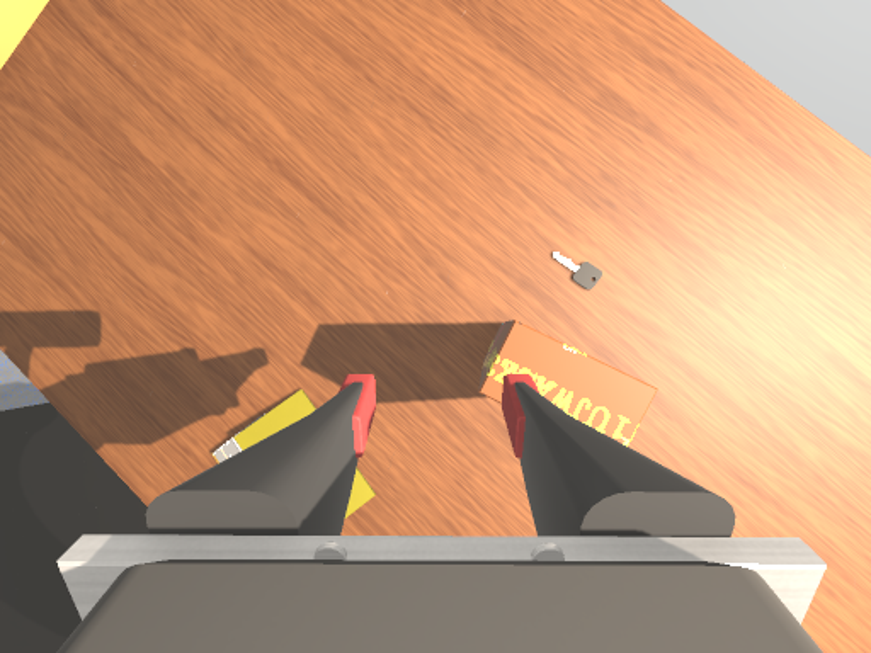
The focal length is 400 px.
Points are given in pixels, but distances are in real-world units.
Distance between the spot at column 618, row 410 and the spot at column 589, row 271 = 0.203 m
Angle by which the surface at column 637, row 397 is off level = 0 degrees
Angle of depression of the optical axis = 82 degrees
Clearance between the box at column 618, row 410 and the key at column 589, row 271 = 0.059 m
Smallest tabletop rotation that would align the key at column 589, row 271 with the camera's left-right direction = 36 degrees
